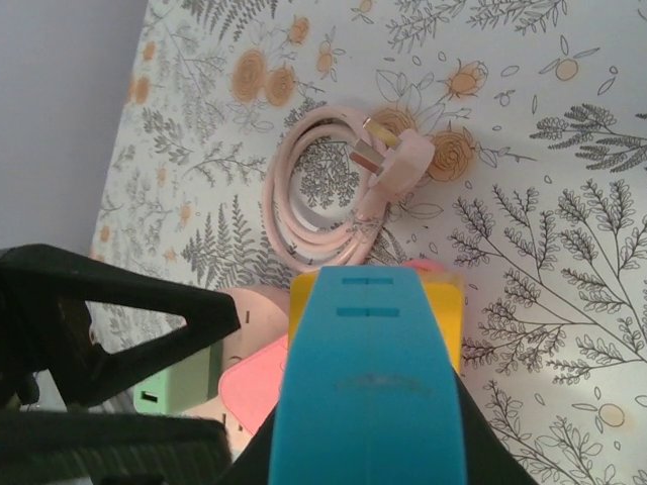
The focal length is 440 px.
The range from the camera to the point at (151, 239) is 42.9 cm.
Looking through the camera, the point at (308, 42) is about 29.6 cm away.
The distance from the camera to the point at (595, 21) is 18.1 cm.
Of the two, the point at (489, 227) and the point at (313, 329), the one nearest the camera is the point at (313, 329).
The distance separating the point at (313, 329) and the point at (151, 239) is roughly 39.8 cm.
